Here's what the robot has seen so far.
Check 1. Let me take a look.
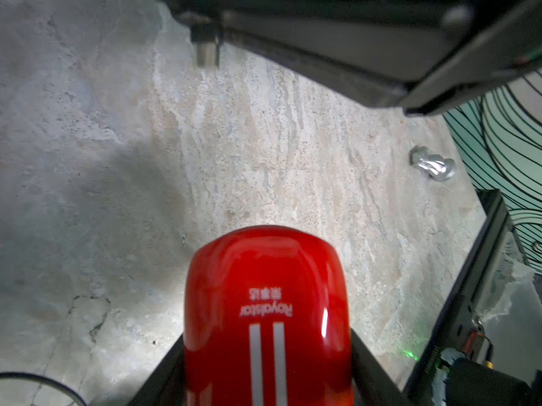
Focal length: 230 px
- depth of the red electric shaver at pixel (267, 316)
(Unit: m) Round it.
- 0.06 m
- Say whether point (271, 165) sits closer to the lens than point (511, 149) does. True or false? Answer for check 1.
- true
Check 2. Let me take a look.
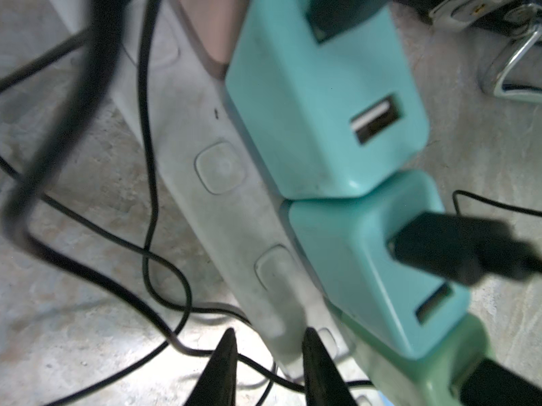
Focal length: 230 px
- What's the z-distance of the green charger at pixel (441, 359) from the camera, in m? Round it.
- 0.06 m
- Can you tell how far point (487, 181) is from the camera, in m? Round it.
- 0.17 m
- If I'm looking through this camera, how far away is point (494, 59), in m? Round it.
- 0.17 m
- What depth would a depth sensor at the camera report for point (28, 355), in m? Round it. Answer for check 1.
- 0.12 m
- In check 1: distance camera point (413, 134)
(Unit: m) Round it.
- 0.30 m
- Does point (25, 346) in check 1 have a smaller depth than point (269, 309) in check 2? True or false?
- false
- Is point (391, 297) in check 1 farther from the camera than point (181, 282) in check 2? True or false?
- true
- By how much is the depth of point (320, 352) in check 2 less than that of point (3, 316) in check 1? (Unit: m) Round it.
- 0.04 m
